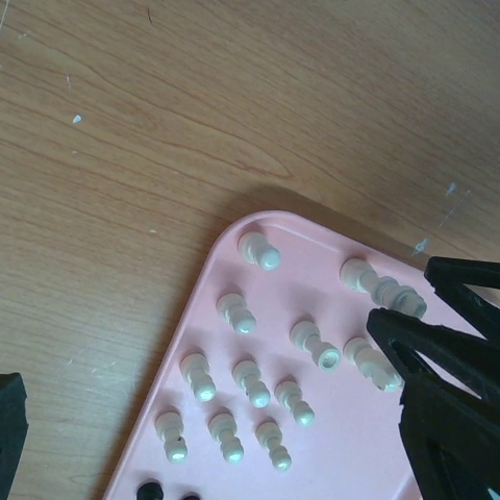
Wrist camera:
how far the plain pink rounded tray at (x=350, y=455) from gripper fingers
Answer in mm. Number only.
229
